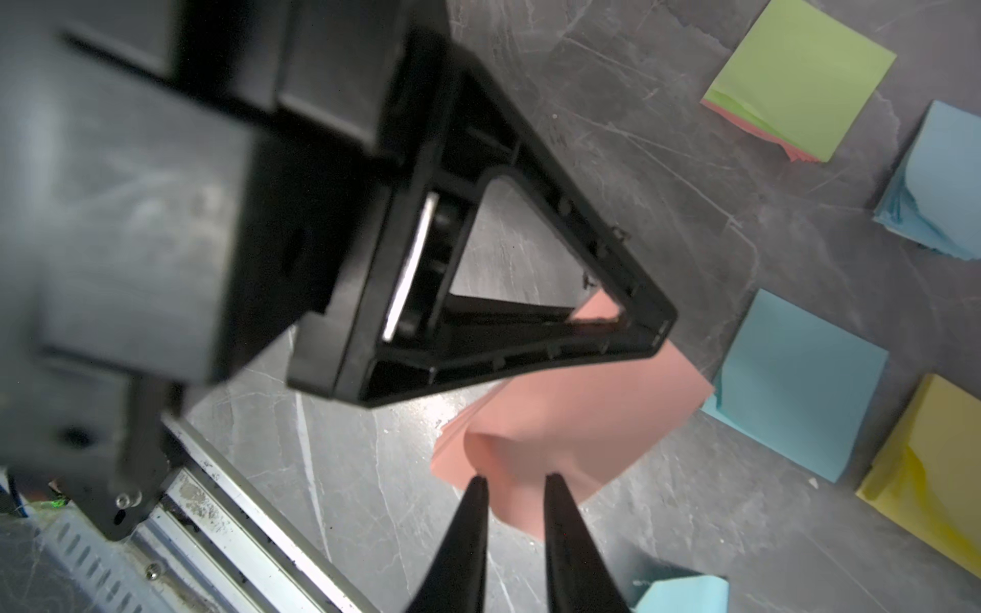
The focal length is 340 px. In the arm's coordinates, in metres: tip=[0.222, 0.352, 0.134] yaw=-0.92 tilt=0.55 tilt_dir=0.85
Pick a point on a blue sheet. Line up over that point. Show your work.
Blue sheet: at (798, 373)
Spot straight below the gripper: (530, 400)
Gap right in the image ≈ 0.153 m
Gap up in the image ≈ 0.019 m
Image right, in the arm's axes = (cos(yaw), sin(yaw)) = (cos(-0.92), sin(-0.92)) = (0.606, -0.796)
Image up, in the arm's axes = (-sin(yaw), cos(yaw)) = (0.796, 0.606)
Move = gap right * image right + gap up * image up = 0.153 * (0.606, -0.796) + 0.019 * (0.796, 0.606) = (0.108, -0.110) m
Goal = tip + move = (0.222, 0.352) + (0.108, -0.110) = (0.330, 0.242) m
Distance to move = sqrt(0.108^2 + (-0.110)^2) = 0.154 m
Lined up before moving (within 0.02 m)? 0.154 >= 0.02, so no
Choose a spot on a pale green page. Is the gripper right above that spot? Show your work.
Pale green page: at (802, 75)
Spot straight below the gripper: (530, 400)
Gap right in the image ≈ 0.156 m
Gap up in the image ≈ 0.179 m
Image right, in the arm's axes = (cos(yaw), sin(yaw)) = (cos(-0.92), sin(-0.92)) = (0.606, -0.796)
Image up, in the arm's axes = (-sin(yaw), cos(yaw)) = (0.796, 0.606)
Move = gap right * image right + gap up * image up = 0.156 * (0.606, -0.796) + 0.179 * (0.796, 0.606) = (0.237, -0.016) m
Goal = tip + move = (0.222, 0.352) + (0.237, -0.016) = (0.459, 0.336) m
Distance to move = sqrt(0.237^2 + (-0.016)^2) = 0.238 m
Lined up (within 0.02 m)? 0.238 >= 0.02, so no
